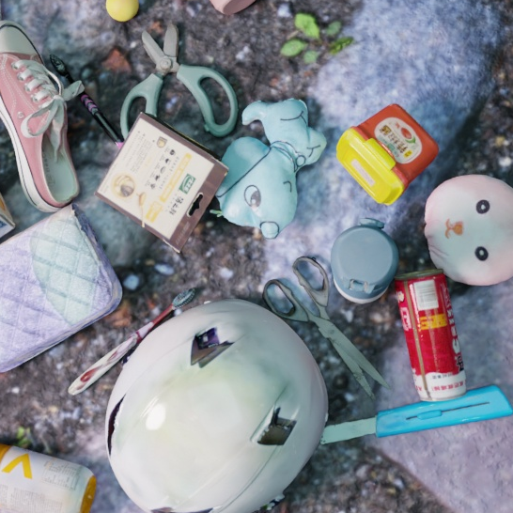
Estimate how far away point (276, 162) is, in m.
0.96
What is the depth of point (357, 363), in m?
0.96
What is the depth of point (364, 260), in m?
0.83
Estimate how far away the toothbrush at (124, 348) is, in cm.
99.2
